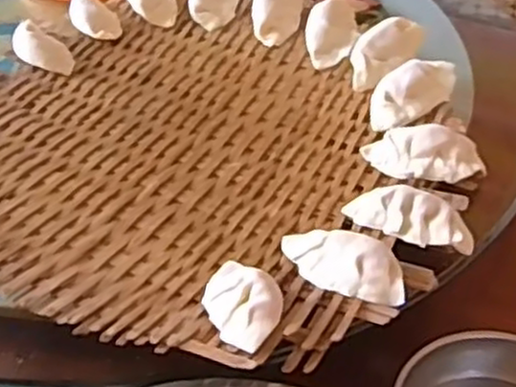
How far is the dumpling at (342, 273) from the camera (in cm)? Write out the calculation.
Edges: (280, 243), (403, 279)
Real size ≈ 7.1 cm
Size in pixels = √((403 − 280)² + (279 − 243)²) = 128 px
Focal length ≈ 730 px
Depth = focal length × real size ÷ size in pixels = 730 × 7.1 ÷ 128 = 40.5 cm
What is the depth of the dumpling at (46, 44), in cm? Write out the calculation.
Edges: (13, 32), (72, 71)
Real size ≈ 5.5 cm
Size in pixels = √((72 − 13)² + (71 − 32)²) = 71 px
Depth = focal length × real size ÷ size in pixels = 730 × 5.5 ÷ 71 = 56.5 cm
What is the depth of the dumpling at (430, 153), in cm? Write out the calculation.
Edges: (360, 150), (481, 158)
Real size ≈ 8.0 cm
Size in pixels = √((481 − 360)² + (158 − 150)²) = 121 px
Depth = focal length × real size ÷ size in pixels = 730 × 8.0 ÷ 121 = 48.3 cm
